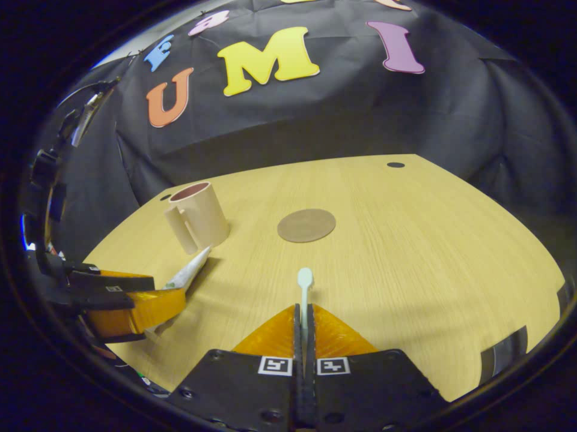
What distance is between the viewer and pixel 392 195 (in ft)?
1.037

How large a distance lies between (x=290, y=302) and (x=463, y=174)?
74.3 centimetres

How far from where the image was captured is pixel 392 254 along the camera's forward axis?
192mm

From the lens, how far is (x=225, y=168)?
74.4 centimetres

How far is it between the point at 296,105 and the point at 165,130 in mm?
584

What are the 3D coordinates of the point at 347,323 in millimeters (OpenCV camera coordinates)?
(48, 104, 134)

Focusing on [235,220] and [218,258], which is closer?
[218,258]

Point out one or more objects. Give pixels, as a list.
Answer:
- toothbrush (304, 288)

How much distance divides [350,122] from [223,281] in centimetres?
60.7

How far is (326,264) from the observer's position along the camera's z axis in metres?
0.206

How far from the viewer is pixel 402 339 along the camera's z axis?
10.1cm

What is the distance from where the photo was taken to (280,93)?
524mm

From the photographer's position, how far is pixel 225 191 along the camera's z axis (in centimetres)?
54.4

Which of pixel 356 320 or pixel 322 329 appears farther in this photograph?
pixel 356 320

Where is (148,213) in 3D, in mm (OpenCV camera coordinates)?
(-538, -17, 587)

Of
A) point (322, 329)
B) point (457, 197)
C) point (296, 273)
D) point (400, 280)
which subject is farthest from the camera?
point (457, 197)

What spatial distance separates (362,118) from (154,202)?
912 millimetres

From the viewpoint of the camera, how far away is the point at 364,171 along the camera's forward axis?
0.459 m
